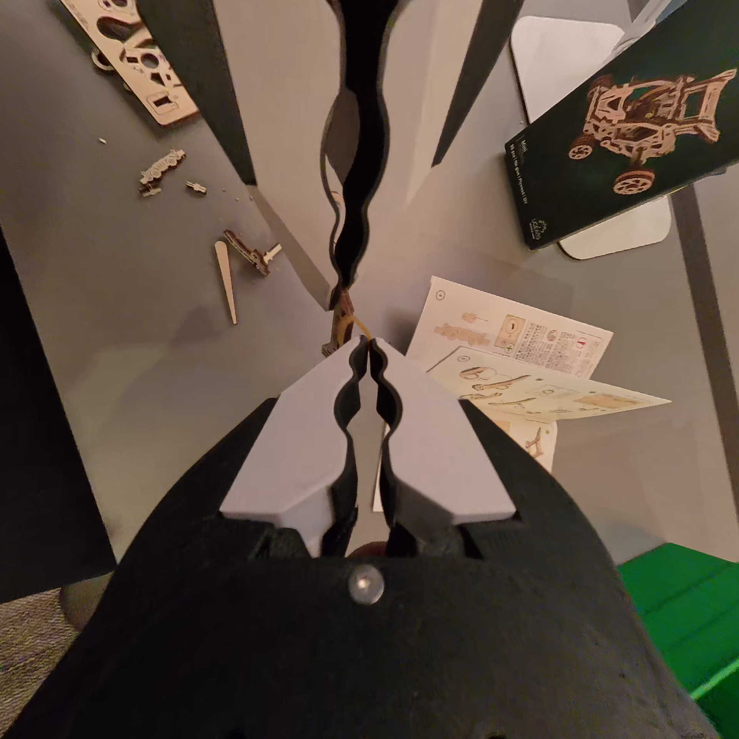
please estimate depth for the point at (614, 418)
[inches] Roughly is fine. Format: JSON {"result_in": 12}
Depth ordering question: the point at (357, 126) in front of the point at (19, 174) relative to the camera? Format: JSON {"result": true}
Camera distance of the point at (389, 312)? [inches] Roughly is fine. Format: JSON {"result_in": 9}
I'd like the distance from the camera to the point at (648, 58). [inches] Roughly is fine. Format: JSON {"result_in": 7}
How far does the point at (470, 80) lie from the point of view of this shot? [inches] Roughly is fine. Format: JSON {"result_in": 3}
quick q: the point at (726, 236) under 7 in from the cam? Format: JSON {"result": false}
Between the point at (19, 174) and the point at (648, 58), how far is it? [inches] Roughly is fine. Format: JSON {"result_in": 15}
